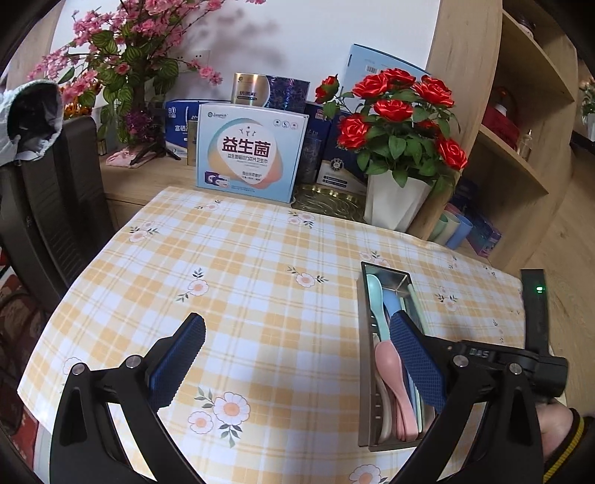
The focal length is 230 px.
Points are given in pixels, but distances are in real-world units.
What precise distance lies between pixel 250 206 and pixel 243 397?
1.307 ft

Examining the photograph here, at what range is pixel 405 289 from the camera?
0.355m

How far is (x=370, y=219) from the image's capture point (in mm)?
571

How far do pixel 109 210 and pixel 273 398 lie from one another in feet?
2.285

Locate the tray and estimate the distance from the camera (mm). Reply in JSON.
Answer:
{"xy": [364, 372], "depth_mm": 237}

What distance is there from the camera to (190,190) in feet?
1.692

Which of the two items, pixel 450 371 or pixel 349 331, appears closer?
pixel 450 371

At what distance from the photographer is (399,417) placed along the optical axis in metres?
0.197

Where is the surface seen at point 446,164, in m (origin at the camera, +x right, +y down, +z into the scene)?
(0.286, -0.159, 0.347)

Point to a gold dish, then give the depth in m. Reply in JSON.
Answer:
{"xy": [327, 197], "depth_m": 0.689}

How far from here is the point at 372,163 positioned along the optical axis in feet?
1.443

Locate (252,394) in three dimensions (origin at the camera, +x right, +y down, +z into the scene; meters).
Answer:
(-0.048, 0.162, 0.213)

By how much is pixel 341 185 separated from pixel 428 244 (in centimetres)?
35.5

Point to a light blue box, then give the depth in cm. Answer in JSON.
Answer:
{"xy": [249, 148], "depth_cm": 51.9}

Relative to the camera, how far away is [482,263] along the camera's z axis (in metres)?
0.562

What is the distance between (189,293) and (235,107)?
16.73 inches

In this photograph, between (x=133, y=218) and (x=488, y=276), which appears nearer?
(x=133, y=218)

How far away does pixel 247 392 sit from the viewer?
21.3 cm

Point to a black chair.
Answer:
[48,208]

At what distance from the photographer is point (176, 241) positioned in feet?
1.218

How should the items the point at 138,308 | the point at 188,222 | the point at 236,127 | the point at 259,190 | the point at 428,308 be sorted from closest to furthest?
the point at 138,308
the point at 428,308
the point at 188,222
the point at 236,127
the point at 259,190
